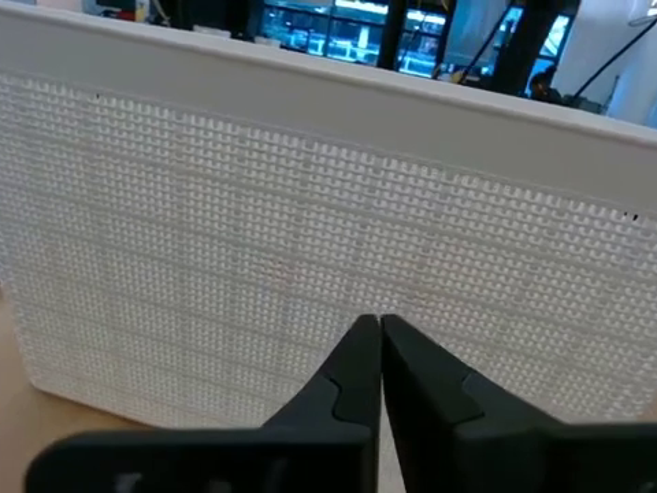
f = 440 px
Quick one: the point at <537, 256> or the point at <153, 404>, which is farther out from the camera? point at <153, 404>
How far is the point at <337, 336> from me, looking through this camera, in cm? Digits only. 20.2
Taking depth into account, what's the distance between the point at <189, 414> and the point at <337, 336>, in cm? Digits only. 11.0
